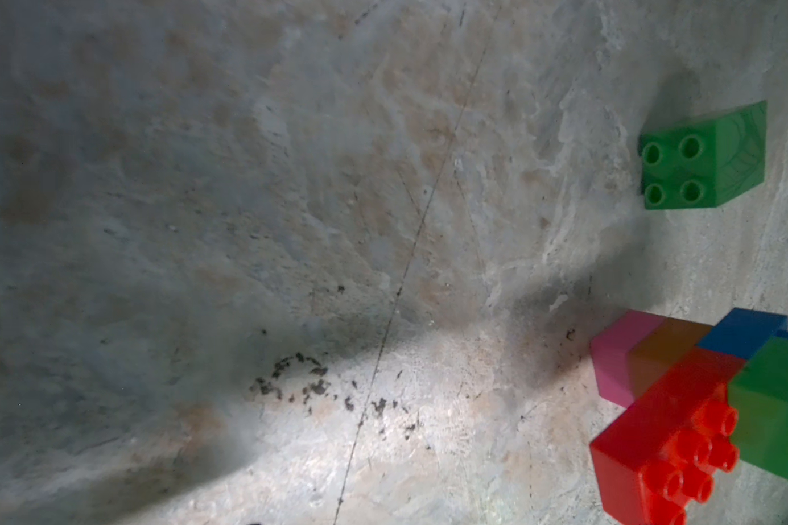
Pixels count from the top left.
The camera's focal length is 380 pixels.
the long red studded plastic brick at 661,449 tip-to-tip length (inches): 3
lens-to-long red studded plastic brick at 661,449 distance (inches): 5
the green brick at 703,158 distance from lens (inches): 6
